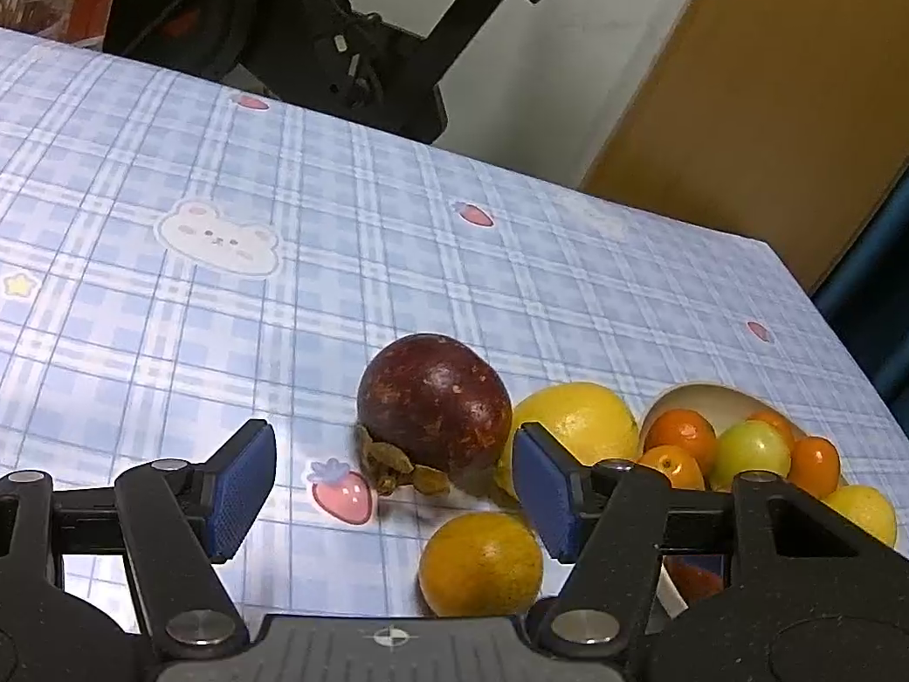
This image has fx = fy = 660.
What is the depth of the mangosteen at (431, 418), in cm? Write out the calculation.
Actual size ≈ 4.8 cm
Opposite edges: (409, 460), (469, 347)
Apparent size = √((469 - 409)² + (460 - 347)²) = 128 px
Distance from the camera = focal length · actual size / apparent size = 660 · 4.8 / 128 = 24.8 cm
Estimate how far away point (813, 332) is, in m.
0.546
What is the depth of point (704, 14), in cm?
59.7
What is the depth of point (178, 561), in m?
0.074
